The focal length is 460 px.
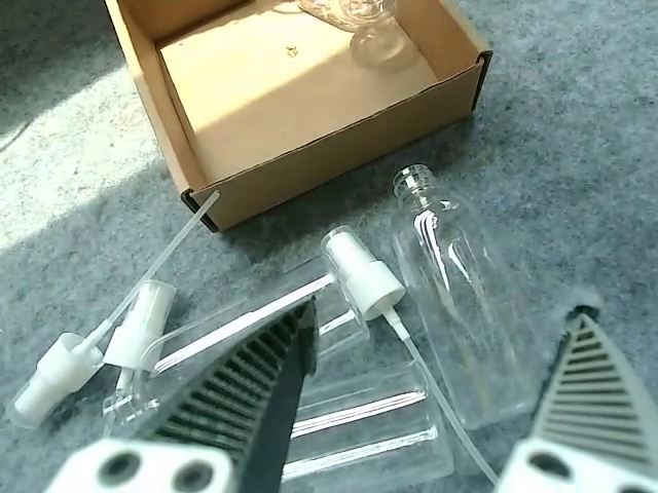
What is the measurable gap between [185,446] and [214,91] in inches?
9.20

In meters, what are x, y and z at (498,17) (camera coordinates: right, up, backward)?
(0.097, 0.130, -0.265)

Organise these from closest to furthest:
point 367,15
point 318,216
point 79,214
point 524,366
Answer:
1. point 524,366
2. point 318,216
3. point 79,214
4. point 367,15

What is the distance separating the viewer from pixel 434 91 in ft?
0.69

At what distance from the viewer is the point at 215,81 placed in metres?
0.28

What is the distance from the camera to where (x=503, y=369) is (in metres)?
0.20

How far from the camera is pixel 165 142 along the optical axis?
0.21 metres

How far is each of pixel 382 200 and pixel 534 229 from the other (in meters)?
0.07

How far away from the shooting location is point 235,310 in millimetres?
222

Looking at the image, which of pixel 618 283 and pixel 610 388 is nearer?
pixel 610 388

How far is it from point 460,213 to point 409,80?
84 millimetres

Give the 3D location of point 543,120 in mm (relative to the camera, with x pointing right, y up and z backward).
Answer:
(109, 64, -236)

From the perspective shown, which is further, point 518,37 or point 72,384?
point 518,37

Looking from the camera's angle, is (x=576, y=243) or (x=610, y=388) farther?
(x=576, y=243)

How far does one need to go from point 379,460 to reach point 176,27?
0.27m

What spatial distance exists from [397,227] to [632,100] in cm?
13.6

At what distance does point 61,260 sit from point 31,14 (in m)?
0.20

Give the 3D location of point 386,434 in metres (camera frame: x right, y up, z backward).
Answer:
(0.024, -0.078, -0.193)

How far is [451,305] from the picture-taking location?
20.9cm

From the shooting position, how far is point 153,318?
21.1 centimetres

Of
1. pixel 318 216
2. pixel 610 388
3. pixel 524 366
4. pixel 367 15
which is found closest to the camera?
pixel 610 388

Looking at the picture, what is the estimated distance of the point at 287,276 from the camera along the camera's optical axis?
0.738ft

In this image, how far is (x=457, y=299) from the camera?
8.24 inches
